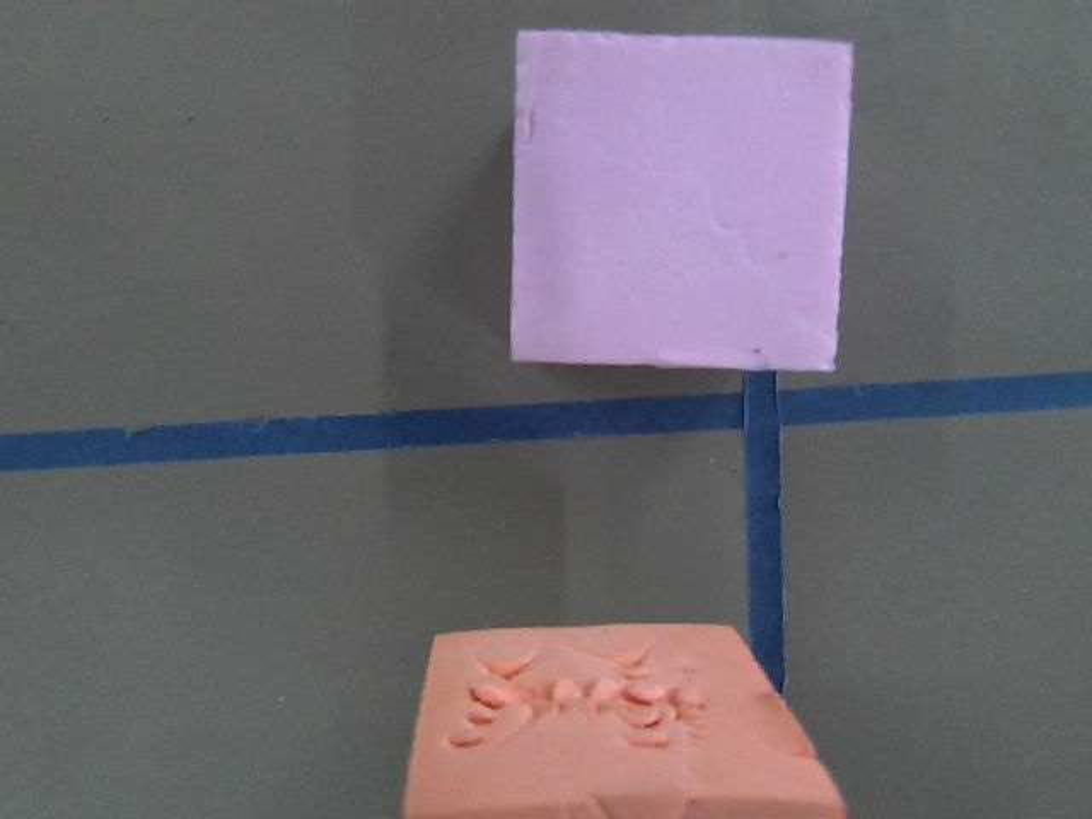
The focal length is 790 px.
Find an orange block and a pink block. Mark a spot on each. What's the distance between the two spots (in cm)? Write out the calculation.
Orange block: at (589, 720), depth: about 12.4 cm
Pink block: at (679, 212), depth: about 14.8 cm
Difference in the image plane: about 8.7 cm
Depth difference = 14.8 - 12.4 = 2.4 cm
Total distance = sqrt(difference in the image plane^2 + depth difference^2) = sqrt(8.7^2 + 2.4^2) = 9.0 cm
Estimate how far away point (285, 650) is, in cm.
21.5
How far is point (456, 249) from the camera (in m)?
0.204
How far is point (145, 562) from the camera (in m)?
0.211
